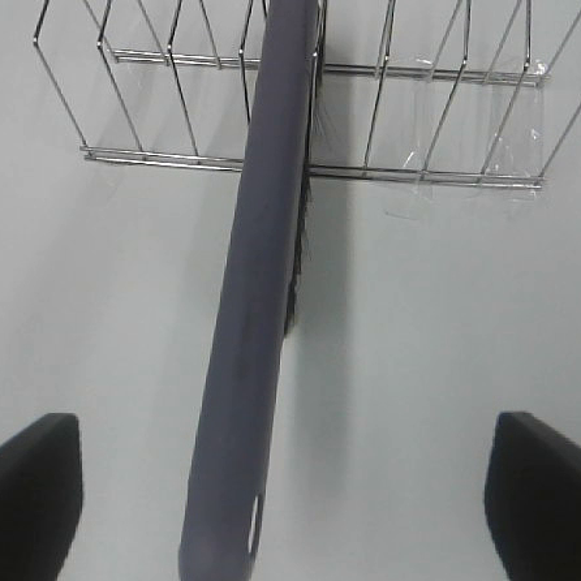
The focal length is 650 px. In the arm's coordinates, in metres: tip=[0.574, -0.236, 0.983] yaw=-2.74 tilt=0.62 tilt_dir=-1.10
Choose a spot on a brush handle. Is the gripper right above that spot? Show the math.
Brush handle: at (229, 461)
Spot straight below the gripper: (294, 461)
Offset right in the image ~ -0.022 m
Offset up in the image ~ 0.000 m
Image right, in the arm's axes = (cos(yaw), sin(yaw)) = (cos(-2.74), sin(-2.74)) = (-0.920, -0.391)
Image up, in the arm's axes = (-sin(yaw), cos(yaw)) = (0.391, -0.920)
Move = offset right * image right + offset up * image up = -0.022 * (-0.920, -0.391) + 0.000 * (0.391, -0.920) = (0.020, 0.009) m
Target = tip + move = (0.574, -0.236) + (0.020, 0.009) = (0.594, -0.227) m
Distance to move = sqrt(0.020**2 + 0.009**2) = 0.022 m
Lined up (within 0.02 m)? 0.022 >= 0.02, so no
